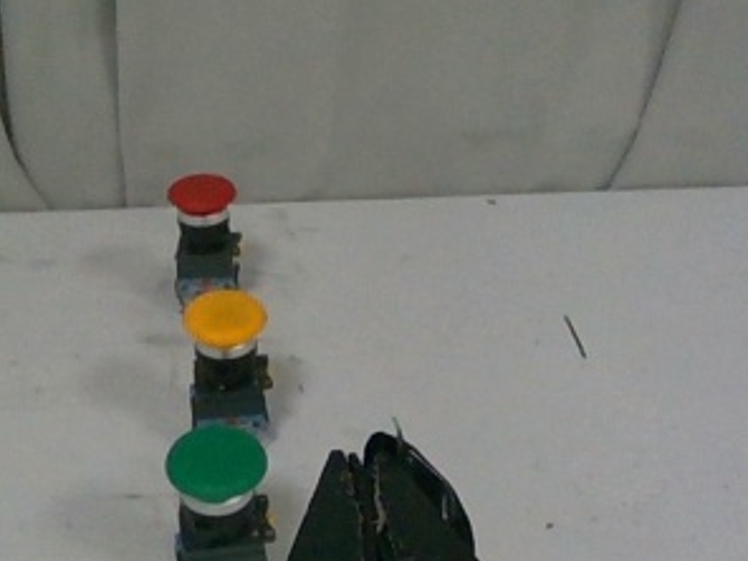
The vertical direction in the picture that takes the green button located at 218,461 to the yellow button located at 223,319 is up.
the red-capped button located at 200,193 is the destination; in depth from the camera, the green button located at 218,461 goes farther
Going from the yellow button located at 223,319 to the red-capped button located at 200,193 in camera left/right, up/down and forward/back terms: 1.4 cm left, 6.3 cm up and 9.8 cm forward.
